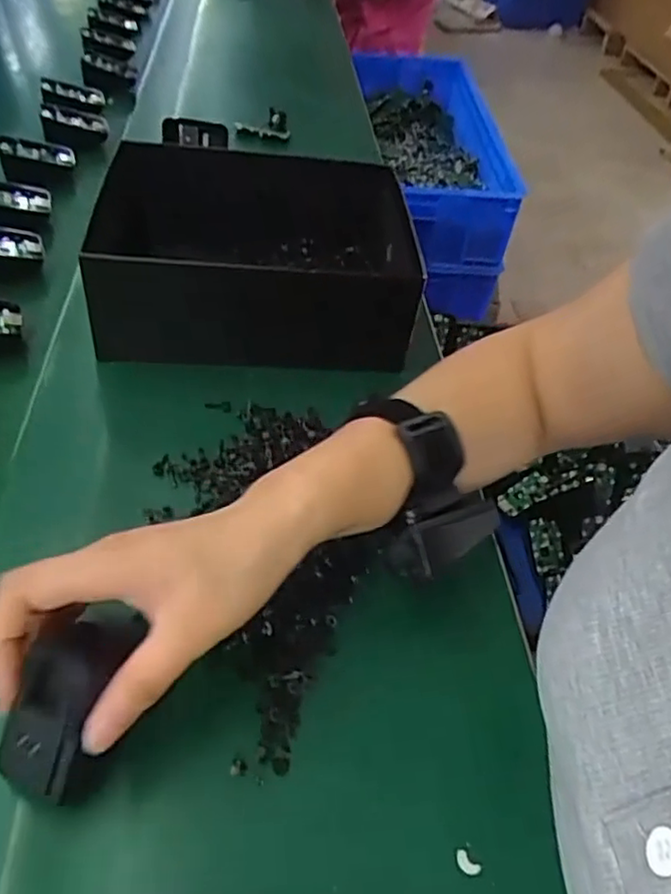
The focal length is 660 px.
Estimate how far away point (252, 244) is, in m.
0.491
